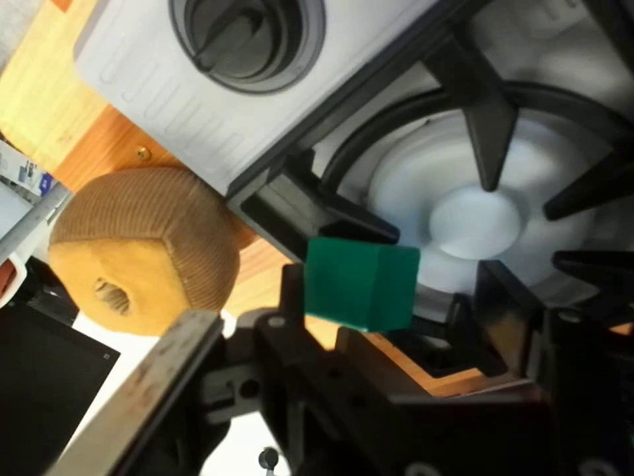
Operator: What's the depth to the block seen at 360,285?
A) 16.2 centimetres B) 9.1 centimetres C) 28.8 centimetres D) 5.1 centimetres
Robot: A
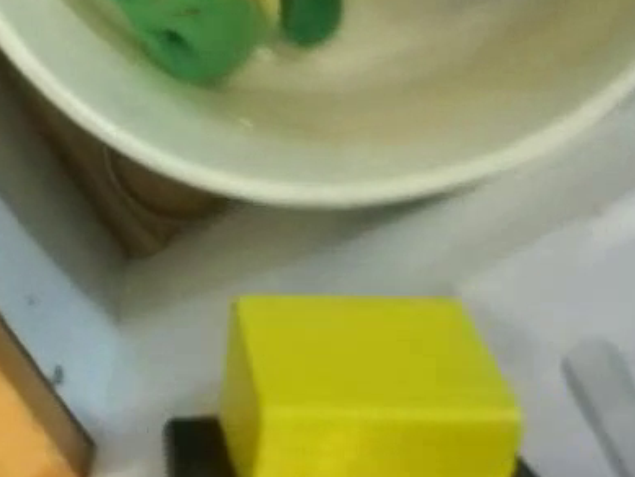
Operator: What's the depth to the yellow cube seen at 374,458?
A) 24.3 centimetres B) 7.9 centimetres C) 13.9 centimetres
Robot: C
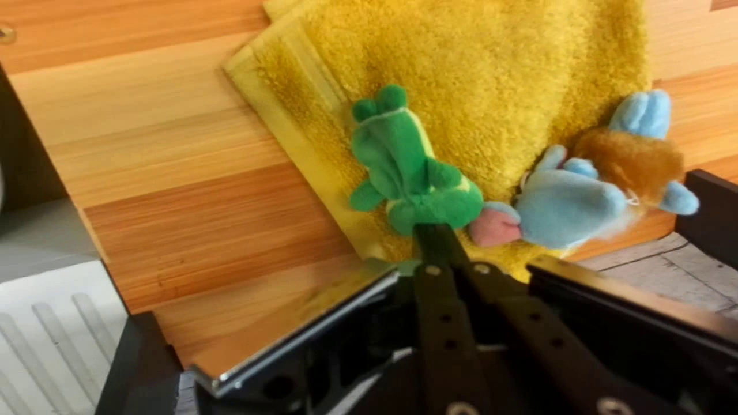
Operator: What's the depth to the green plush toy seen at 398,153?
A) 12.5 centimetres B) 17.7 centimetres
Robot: B
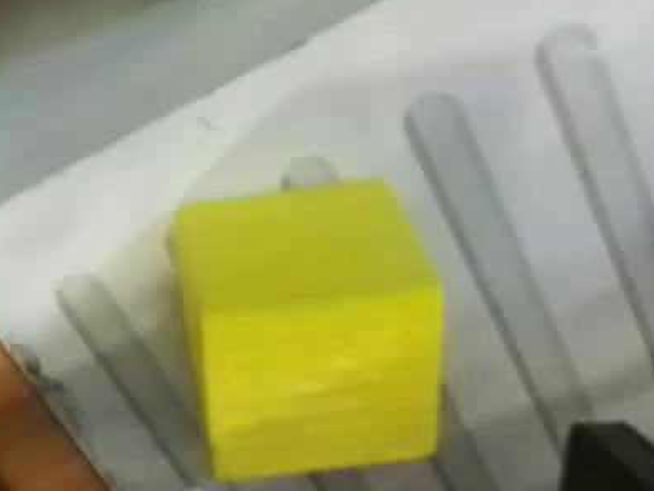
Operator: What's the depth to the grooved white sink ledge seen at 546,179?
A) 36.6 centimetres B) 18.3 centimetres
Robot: B
